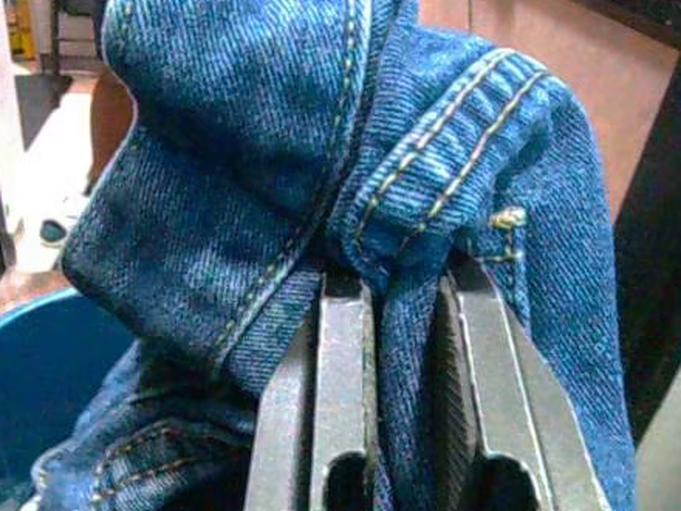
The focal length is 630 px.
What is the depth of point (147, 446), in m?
0.112
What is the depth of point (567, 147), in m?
0.106
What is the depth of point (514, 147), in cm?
9.7
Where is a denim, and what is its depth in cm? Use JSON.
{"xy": [314, 129], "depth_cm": 9.4}
